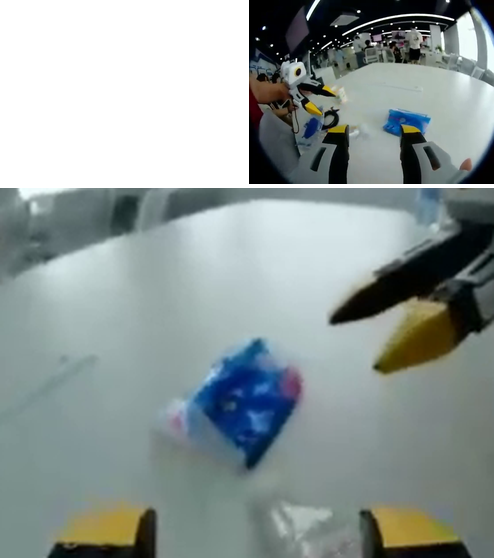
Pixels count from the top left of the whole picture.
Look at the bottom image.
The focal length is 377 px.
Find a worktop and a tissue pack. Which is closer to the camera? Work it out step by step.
Worktop: pixel (30, 364), depth: about 45.0 cm
Tissue pack: pixel (236, 405), depth: about 33.8 cm
Depths: 33.8 < 45.0
Closer: tissue pack
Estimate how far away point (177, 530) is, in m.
0.241
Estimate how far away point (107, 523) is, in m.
0.092
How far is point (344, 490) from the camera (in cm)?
27.0
